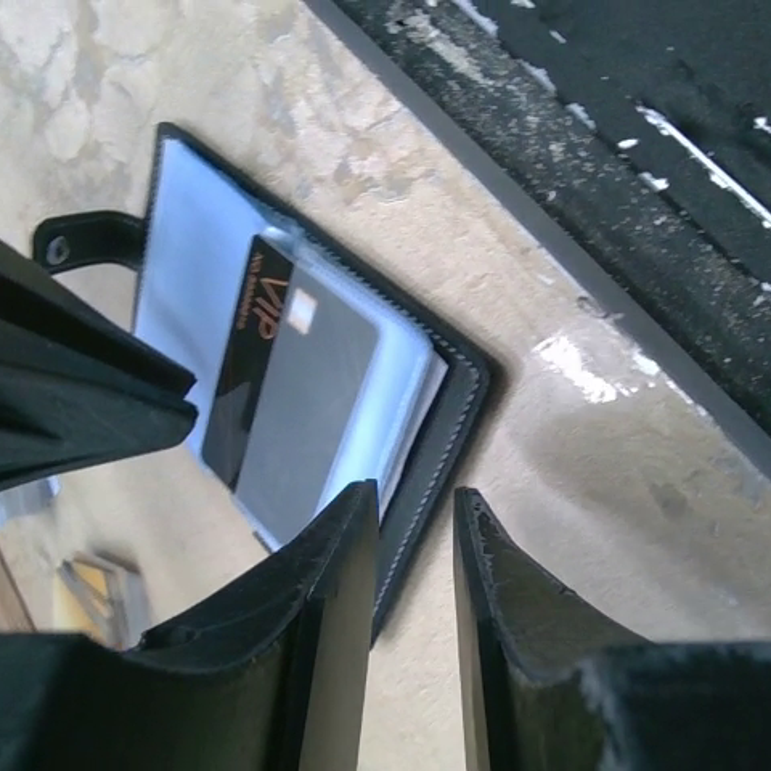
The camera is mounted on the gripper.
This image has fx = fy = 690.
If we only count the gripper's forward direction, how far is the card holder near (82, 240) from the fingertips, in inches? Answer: 4.8 inches more.
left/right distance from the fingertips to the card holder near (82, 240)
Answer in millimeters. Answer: Estimate: 123 millimeters left.
